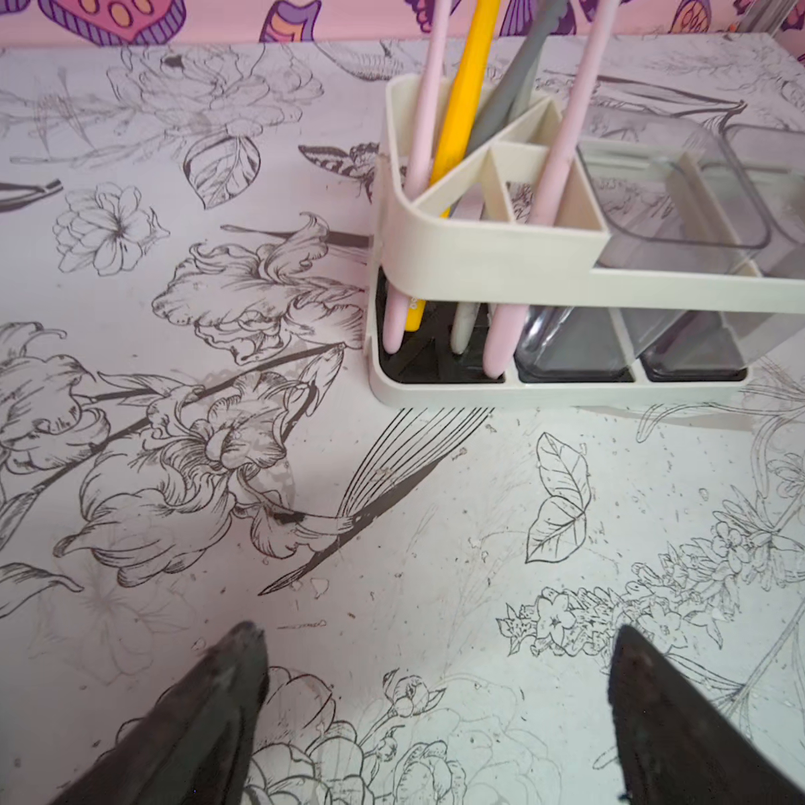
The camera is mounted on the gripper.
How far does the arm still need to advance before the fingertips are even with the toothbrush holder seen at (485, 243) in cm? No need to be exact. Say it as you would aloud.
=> nine centimetres
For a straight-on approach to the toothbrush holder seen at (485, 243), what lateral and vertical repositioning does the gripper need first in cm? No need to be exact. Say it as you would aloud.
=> right one centimetre, then up six centimetres
